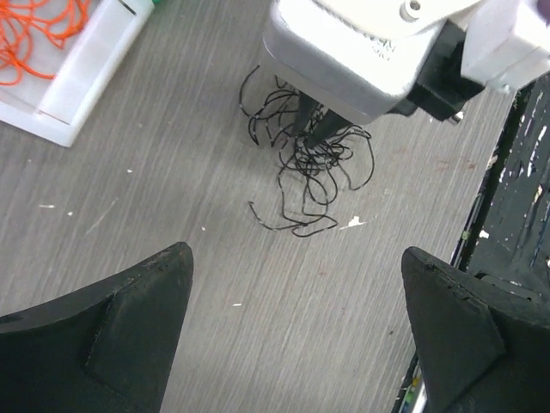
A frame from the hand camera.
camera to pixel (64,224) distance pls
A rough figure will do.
Looks like 30 cm.

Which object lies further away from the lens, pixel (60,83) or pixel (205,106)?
Pixel (205,106) is more distant.

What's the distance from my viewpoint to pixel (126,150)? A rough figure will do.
About 30 cm from the camera.

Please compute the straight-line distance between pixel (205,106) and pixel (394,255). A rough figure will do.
approx 21 cm

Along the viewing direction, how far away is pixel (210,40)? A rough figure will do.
Estimated at 30 cm.

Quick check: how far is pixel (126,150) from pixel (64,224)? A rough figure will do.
Around 7 cm.

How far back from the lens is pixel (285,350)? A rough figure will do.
I'd say 32 cm.

